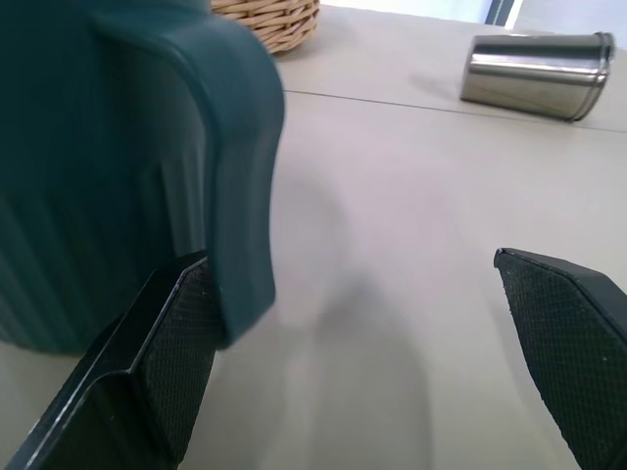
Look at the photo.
As far as I can tell, the spot at pixel x=547, y=267 is 8.0 centimeters from the camera.
From the lens, the spot at pixel x=511, y=257 is about 9.5 centimeters away.
Measured in 3D, the distance from the spot at pixel x=547, y=267 to the spot at pixel x=117, y=201 is 9.1 centimeters.
For the spot at pixel x=283, y=379 versus the spot at pixel x=584, y=122, closer to the camera is the spot at pixel x=283, y=379.
The spot at pixel x=117, y=201 lies at roughly 8.0 centimeters from the camera.
